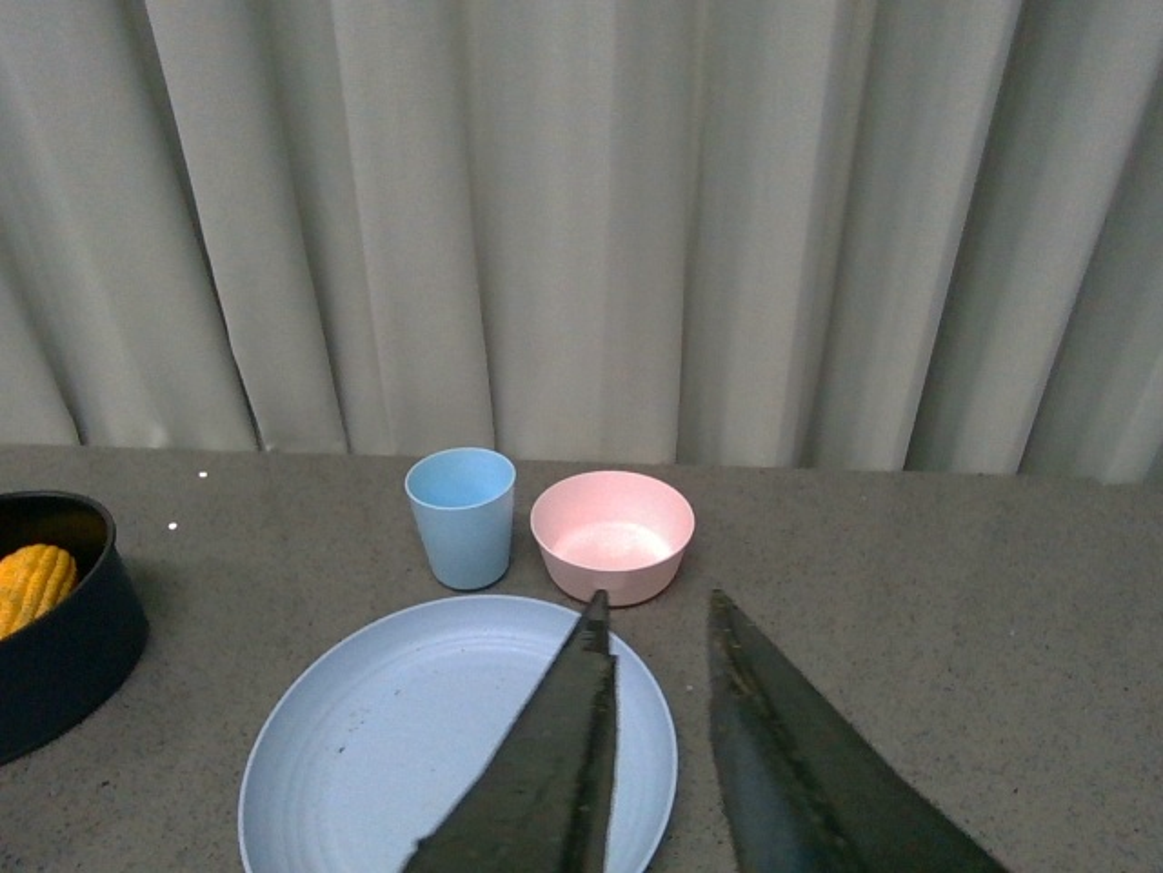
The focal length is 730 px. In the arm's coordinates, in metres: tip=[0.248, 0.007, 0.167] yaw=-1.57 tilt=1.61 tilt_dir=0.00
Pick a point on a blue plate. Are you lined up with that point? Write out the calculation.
Blue plate: at (364, 748)
Going straight down, the gripper lands: below the image
Gap right in the image ≈ -0.137 m
Gap up in the image ≈ 0.199 m
Image right, in the arm's axes = (cos(yaw), sin(yaw)) = (cos(-1.57), sin(-1.57)) = (0.001, -1.000)
Image up, in the arm's axes = (-sin(yaw), cos(yaw)) = (1.000, 0.001)
Move = gap right × image right + gap up × image up = -0.137 × (0.001, -1.000) + 0.199 × (1.000, 0.001) = (0.199, 0.137) m
Goal = tip + move = (0.248, 0.007) + (0.199, 0.137) = (0.447, 0.144) m
Distance to move = √(0.199² + 0.137²) = 0.242 m
Lined up (within 0.02 m)? 0.242 ≥ 0.02, so no
